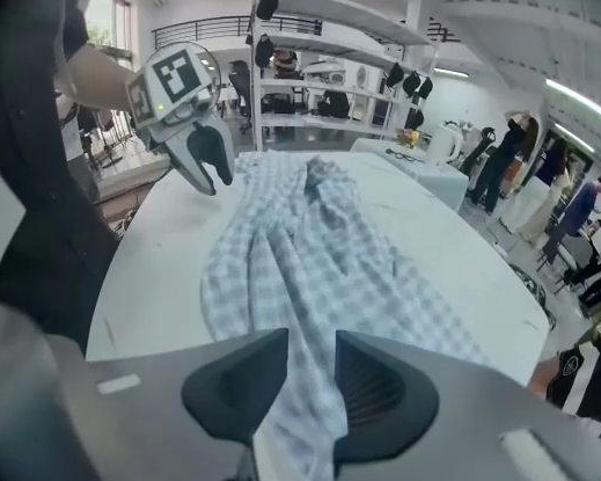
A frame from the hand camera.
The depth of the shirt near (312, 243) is 9 in.
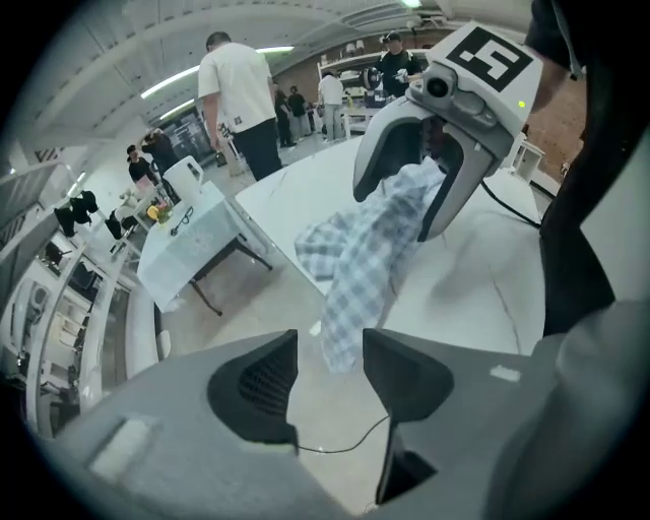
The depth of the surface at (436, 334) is 5 in.
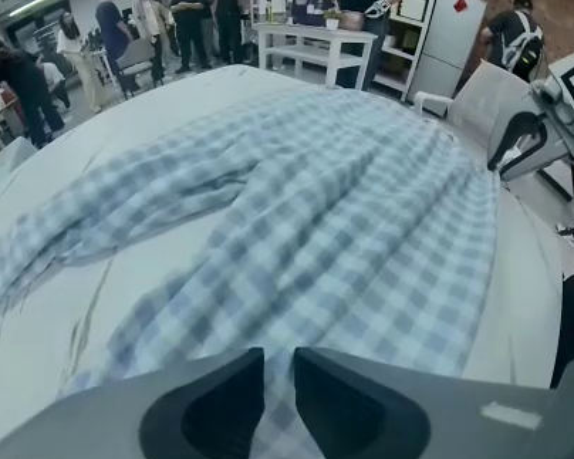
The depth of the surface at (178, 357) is 4 in.
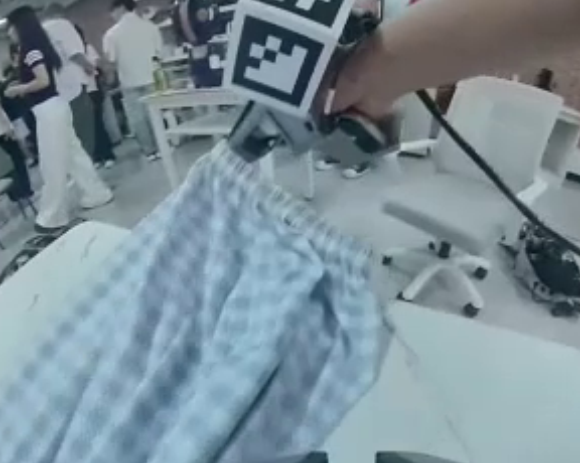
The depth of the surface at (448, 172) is 50 in.
